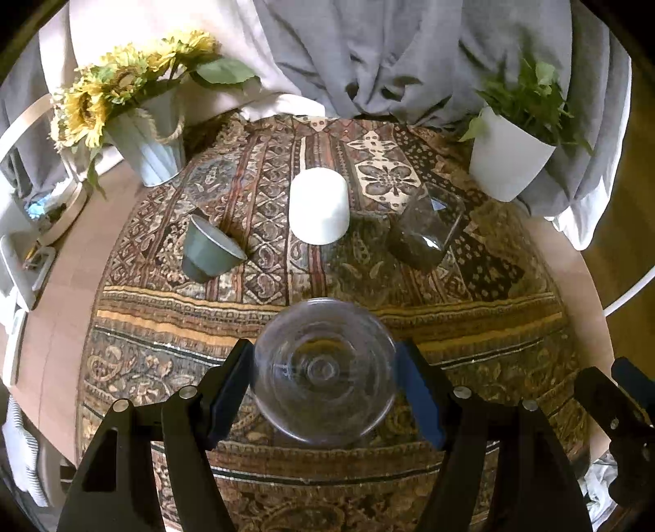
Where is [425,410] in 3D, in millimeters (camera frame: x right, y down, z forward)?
(35, 47, 74)

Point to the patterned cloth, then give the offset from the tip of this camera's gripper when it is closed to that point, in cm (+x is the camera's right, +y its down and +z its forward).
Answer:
(471, 327), offset (15.9, 2.0, 10.4)

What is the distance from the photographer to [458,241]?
11.70 inches

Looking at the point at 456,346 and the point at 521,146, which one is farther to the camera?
the point at 521,146

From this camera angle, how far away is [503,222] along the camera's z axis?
1.065ft

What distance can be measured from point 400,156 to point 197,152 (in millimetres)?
389

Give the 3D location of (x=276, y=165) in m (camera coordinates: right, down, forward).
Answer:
(-0.077, -0.180, 0.372)

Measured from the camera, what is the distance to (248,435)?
17.8 cm

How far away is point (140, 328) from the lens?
22.1 cm

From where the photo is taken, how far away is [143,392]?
0.185 meters

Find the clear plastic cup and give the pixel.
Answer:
[326, 373]

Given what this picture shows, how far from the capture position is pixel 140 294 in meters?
0.243

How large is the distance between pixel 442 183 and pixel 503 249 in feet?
0.486

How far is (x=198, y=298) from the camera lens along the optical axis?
0.245m

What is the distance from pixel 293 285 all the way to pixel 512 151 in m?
0.373

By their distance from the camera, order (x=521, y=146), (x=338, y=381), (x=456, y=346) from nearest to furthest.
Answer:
(x=338, y=381) → (x=456, y=346) → (x=521, y=146)

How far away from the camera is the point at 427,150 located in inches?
16.11

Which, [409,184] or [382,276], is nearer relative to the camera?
[382,276]

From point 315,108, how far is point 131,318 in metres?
0.471
